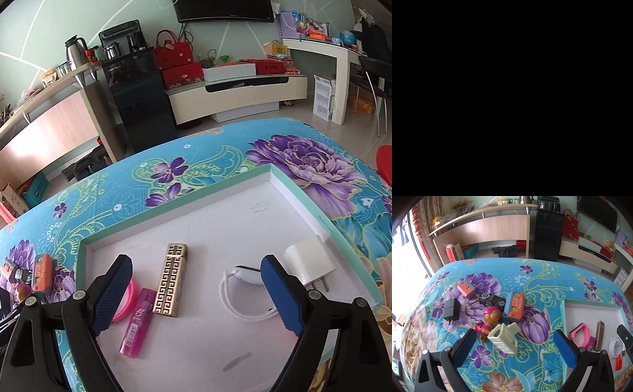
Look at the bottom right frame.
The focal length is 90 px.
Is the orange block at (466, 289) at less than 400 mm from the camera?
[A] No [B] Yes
B

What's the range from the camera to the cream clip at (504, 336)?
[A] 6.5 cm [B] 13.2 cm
B

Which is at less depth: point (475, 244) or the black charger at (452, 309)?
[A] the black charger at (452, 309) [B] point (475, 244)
A

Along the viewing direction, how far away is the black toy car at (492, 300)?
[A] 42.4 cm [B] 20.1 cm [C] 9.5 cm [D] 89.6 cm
B

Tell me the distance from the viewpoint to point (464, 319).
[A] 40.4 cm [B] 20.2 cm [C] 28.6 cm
B

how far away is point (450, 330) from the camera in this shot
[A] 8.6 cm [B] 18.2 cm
B

